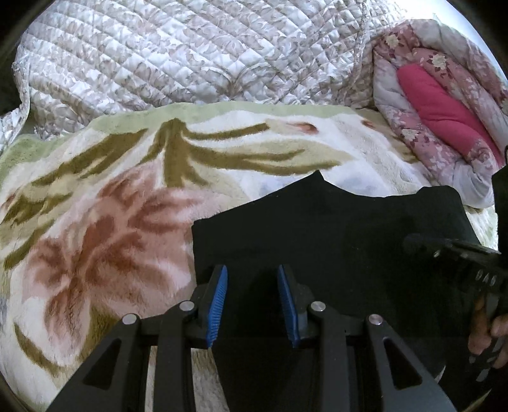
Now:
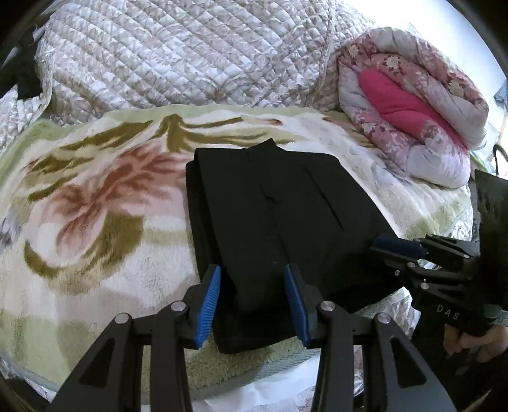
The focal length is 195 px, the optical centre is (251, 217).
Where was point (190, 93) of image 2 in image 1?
[196, 87]
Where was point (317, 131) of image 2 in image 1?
[359, 141]
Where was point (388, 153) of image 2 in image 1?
[432, 171]
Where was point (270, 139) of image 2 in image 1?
[316, 171]
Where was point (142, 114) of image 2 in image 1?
[135, 120]
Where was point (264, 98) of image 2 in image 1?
[289, 92]
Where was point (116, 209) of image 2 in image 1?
[99, 305]
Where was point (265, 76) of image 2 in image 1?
[291, 65]
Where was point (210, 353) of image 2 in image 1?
out of view
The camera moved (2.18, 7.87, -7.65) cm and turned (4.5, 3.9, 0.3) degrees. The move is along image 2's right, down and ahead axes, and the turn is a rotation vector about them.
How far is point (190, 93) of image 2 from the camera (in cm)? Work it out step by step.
Same point in image 1: (196, 87)
Lens distortion: too large to triangulate
Depth ≈ 37.8 cm
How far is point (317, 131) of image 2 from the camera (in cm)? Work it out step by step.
Same point in image 1: (359, 141)
Lens distortion: too large to triangulate
Depth ≈ 37.3 cm
